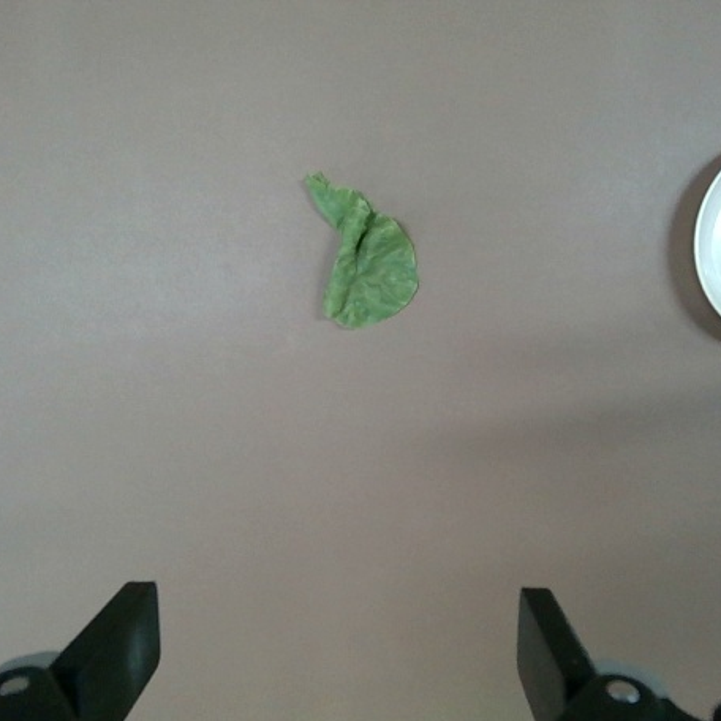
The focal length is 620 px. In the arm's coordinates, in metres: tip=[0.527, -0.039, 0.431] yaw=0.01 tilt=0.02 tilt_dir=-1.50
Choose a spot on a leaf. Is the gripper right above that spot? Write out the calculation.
Leaf: pixel (375, 277)
Where the gripper would land: (367, 400)
Error right in the image ≈ 0.010 m
Error up in the image ≈ 0.117 m
Image right, in the arm's axes = (cos(yaw), sin(yaw)) = (cos(0.01), sin(0.01)) = (1.000, 0.010)
Image up, in the arm's axes = (-sin(yaw), cos(yaw)) = (-0.010, 1.000)
Move = error right × image right + error up × image up = 0.010 × (1.000, 0.010) + 0.117 × (-0.010, 1.000) = (0.009, 0.117) m
Goal = tip + move = (0.527, -0.039) + (0.009, 0.117) = (0.536, 0.078) m
Length of the move = √(0.009² + 0.117²) = 0.117 m
Lined up (within 0.02 m)? 0.117 ≥ 0.02, so no
